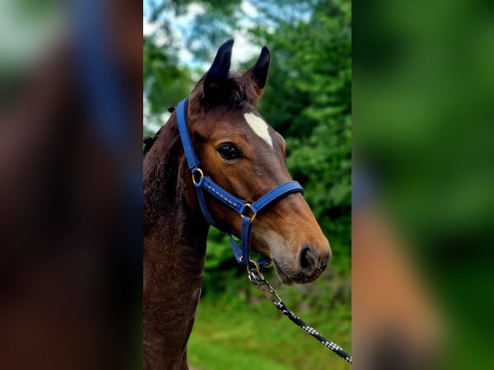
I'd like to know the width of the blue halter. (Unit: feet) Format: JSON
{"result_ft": 0.8}

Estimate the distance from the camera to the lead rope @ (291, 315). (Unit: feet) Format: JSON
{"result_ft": 5.3}

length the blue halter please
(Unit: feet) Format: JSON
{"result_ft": 1.4}

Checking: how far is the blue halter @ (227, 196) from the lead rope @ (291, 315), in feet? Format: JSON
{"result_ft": 1.0}

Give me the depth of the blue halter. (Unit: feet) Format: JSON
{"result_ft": 5.3}

